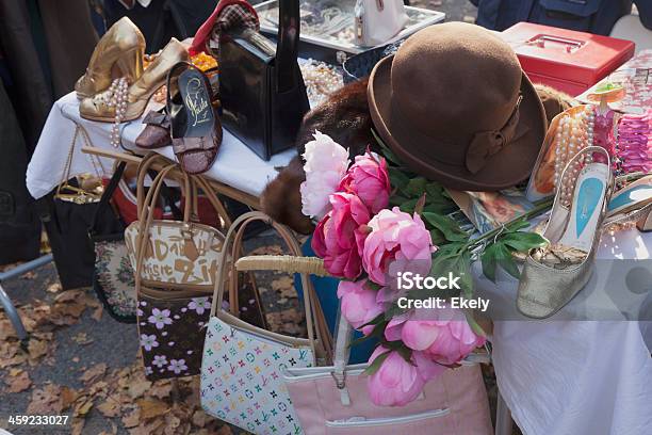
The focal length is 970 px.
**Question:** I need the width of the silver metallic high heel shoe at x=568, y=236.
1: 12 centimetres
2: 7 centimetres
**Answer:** 2

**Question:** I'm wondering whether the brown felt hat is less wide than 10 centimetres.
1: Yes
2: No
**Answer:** 2

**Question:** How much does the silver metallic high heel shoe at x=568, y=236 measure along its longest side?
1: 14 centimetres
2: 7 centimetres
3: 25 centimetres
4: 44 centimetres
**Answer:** 3

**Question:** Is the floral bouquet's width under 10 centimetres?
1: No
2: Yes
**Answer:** 1

